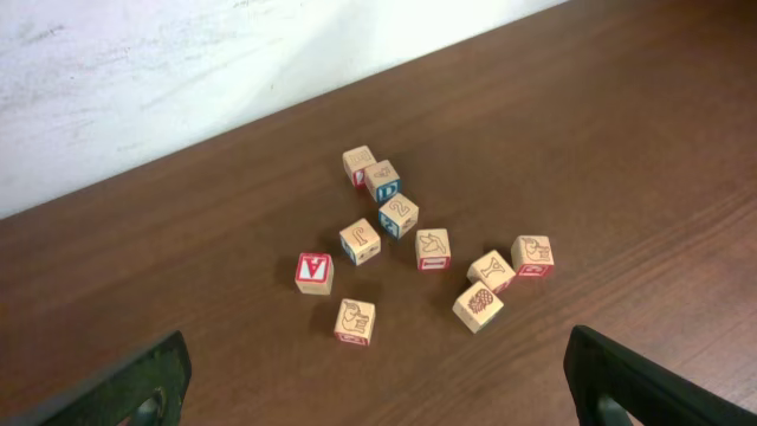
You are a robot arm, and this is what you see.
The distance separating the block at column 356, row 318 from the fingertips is 25.0 cm.
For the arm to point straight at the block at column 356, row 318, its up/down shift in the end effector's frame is 15.9 cm down.
